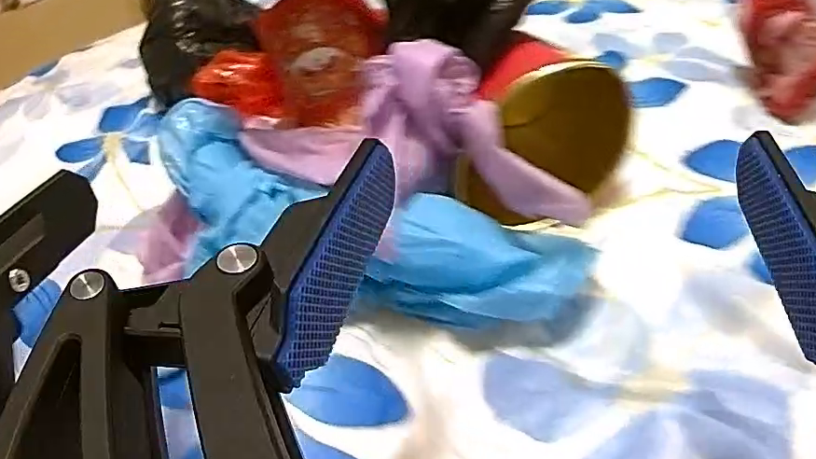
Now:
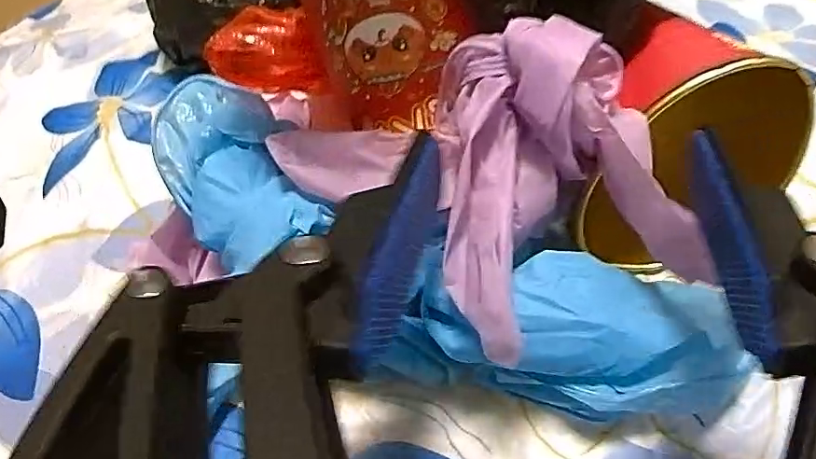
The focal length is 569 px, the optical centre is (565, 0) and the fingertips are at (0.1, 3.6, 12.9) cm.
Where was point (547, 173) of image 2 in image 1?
[427, 146]
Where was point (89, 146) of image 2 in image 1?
[99, 168]
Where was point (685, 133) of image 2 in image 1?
[525, 118]
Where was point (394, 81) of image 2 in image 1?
[327, 94]
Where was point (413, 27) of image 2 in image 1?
[340, 56]
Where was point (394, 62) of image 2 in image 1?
[326, 81]
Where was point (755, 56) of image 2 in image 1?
[574, 60]
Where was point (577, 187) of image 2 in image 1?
[452, 158]
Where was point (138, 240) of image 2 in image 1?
[143, 230]
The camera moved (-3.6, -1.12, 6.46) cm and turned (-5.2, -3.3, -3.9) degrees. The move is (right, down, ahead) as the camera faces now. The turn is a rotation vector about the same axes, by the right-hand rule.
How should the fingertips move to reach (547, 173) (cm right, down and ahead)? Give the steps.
Match in image 1: (427, 146)
Lens distortion: too large to triangulate
Estimated depth ≈ 12.7 cm
Right of the camera = (x − centre x) × depth ÷ focal length = (547 − 565) × 12.7 ÷ 569 = -0.4 cm
Down from the camera = (y − centre y) × depth ÷ focal length = (173 − 0) × 12.7 ÷ 569 = 3.9 cm
Offset = (right, down, depth) − fingertips = (-0.4, 3.9, 12.7) − (0.1, 3.6, 12.9) = (-0.5, 0.3, -0.2) cm
If I closed now, would that point be between the fingertips? yes
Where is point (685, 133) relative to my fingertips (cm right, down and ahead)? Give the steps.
Match in image 1: (525, 118)
Lens distortion: small
With the camera's turn undone = (525, 118) rotated by (5.2, 3.3, 3.9) degrees = (552, 63)
Disparity in x = 552 − 685 = -133 px
Pixels from centre = 552 − 565 = -13 px
Depth = (focal length × move right − pixels from centre × move ahead) ÷ disparity = (569 × (-3.6) − (-13) × 6.46) ÷ (-133) = (-2048.4 − (-83.98)) ÷ (-133) = -1964.42 ÷ (-133) = 14.8 cm
Right of the camera ≈ 3.3 cm
Down from the camera ≈ 3.6 cm
Offset = (right, down, depth) − fingertips = (3.3, 3.6, 14.8) − (0.1, 3.6, 12.9) = (3.2, 0.0, 1.9) cm
If I closed now, would that point be between the fingertips? no
